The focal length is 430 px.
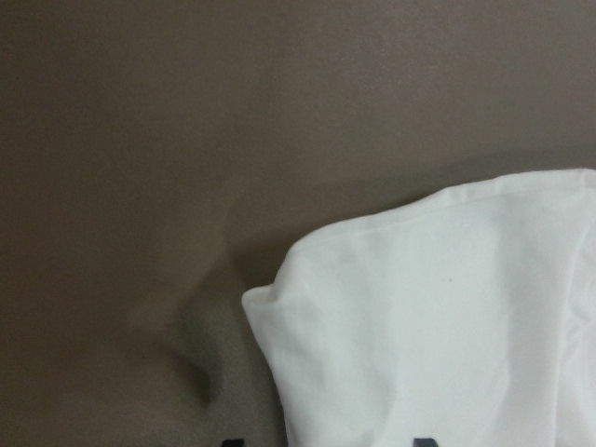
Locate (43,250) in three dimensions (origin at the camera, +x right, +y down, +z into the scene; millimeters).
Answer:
(-77, 7, 130)

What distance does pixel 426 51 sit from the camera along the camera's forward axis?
0.178 m

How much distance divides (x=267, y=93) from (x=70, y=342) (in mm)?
105

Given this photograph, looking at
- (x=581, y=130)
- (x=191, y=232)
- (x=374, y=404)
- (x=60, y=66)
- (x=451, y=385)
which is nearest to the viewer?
(x=60, y=66)

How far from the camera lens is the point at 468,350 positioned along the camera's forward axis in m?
0.206

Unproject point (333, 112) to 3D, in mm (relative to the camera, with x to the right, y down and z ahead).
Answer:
(13, -43, 165)

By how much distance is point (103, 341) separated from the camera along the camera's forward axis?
14.1 cm

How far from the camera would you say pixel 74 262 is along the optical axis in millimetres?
134

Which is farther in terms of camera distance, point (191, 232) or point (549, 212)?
point (549, 212)

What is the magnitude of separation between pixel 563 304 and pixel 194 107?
0.212 meters

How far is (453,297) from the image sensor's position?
0.199 m

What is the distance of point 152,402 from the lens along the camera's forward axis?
151 mm

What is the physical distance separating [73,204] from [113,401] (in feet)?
0.222

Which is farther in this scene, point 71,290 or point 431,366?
point 431,366

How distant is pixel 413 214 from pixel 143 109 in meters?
0.113

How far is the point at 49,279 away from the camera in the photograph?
0.433 ft

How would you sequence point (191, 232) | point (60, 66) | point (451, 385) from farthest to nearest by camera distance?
point (451, 385) > point (191, 232) > point (60, 66)

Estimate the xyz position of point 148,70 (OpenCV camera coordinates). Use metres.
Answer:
(-0.047, -0.049, 0.135)

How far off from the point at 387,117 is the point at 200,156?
0.255 feet

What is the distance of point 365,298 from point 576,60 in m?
0.164

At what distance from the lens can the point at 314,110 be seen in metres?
0.161

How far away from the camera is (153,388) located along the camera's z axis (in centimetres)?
15.1

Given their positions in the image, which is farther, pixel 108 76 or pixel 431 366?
pixel 431 366
